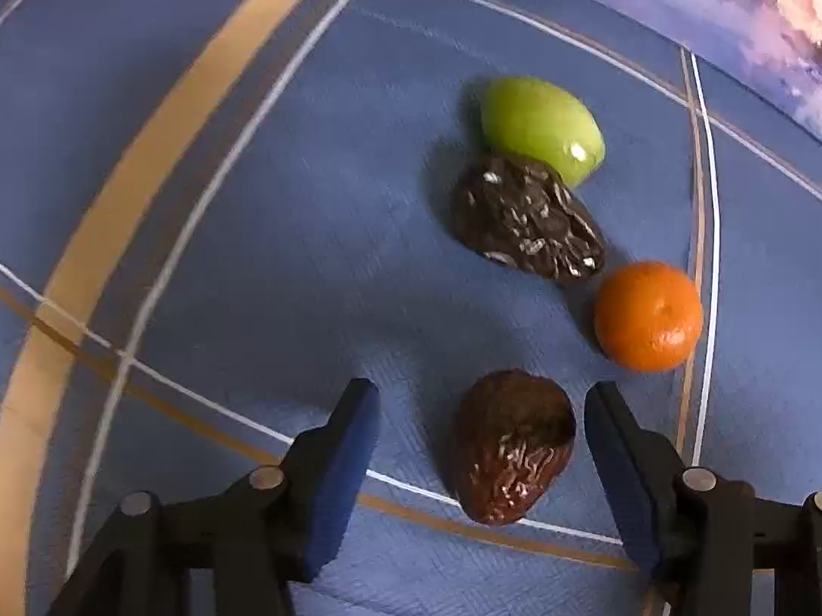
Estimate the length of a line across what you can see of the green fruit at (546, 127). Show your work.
True size ≈ 4.9 cm
Endpoints: (483, 97), (604, 155)
Size in the image = √((604 − 483)² + (155 − 97)²) = 134 px
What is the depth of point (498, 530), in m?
0.12
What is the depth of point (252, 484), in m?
0.07
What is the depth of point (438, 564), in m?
0.12
